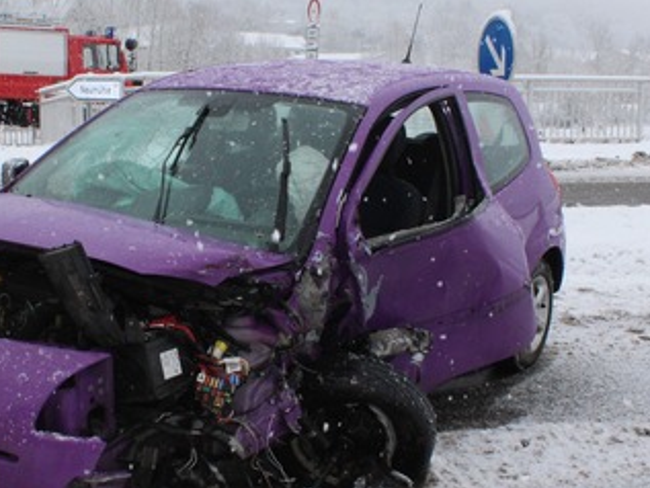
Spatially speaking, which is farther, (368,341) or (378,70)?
(378,70)

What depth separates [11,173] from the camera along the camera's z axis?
475 cm

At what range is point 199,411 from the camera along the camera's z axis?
331 cm

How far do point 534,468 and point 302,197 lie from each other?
1599mm

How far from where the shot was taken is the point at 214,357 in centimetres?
332

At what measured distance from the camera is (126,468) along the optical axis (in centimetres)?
310

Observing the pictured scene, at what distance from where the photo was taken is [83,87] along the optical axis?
61.8ft

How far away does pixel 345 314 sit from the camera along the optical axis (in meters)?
3.85

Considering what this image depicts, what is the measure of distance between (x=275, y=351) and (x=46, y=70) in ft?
91.0

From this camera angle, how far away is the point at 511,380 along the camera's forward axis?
574 centimetres

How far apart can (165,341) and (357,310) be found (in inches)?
34.6

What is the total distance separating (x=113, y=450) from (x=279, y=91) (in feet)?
6.72

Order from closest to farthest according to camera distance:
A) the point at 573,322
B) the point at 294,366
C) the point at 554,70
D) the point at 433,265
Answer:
the point at 294,366, the point at 433,265, the point at 573,322, the point at 554,70

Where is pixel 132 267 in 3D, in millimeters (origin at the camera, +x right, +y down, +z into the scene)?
(-618, 75, 3218)

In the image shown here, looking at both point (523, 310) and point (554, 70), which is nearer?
point (523, 310)

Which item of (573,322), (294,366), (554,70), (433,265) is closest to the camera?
(294,366)

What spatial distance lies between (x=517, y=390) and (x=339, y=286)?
2103 millimetres

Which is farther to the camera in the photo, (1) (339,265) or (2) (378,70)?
(2) (378,70)

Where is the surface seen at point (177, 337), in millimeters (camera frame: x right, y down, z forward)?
(-489, 309, 3328)

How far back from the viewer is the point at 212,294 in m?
3.37

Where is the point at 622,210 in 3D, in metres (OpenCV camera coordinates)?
(3.33, -0.38, 11.86)

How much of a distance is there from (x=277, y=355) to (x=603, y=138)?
20.2m

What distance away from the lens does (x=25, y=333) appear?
10.9 ft
